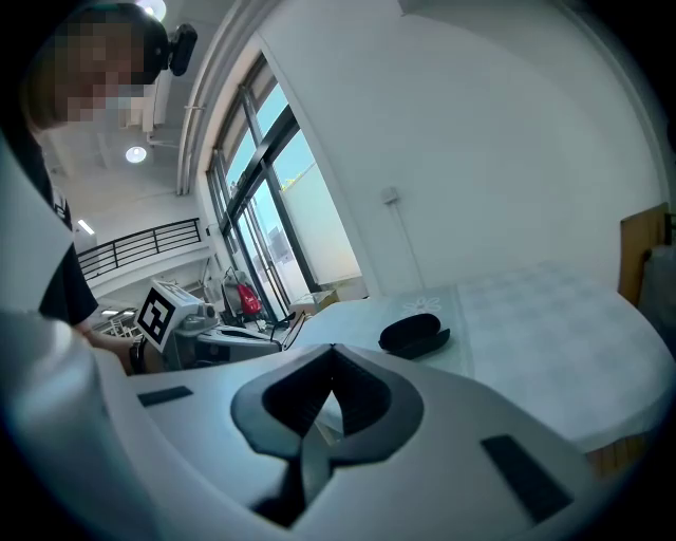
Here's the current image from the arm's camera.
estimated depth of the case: 0.38 m
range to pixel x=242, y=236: 2.83 m
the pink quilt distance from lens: Not visible
